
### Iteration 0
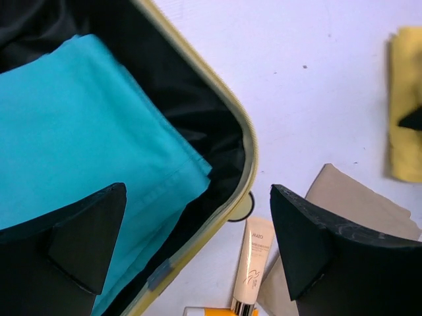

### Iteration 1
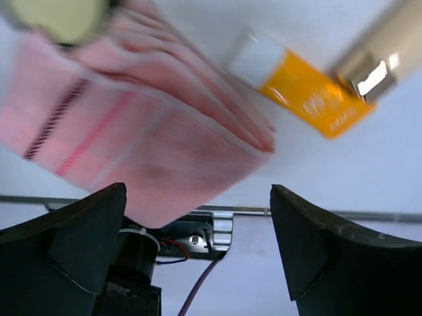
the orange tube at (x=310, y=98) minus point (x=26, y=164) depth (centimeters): -8.5
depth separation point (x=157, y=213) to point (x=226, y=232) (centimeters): 7.0
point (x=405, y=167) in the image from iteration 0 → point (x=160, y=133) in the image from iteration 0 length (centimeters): 43.9
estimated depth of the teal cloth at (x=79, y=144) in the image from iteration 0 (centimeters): 28.6
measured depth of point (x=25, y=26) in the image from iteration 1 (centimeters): 13.4
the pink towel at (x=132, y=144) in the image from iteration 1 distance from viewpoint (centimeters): 20.5
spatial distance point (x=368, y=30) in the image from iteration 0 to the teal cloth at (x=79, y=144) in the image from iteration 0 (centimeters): 50.8
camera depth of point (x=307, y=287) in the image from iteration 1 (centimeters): 9.3
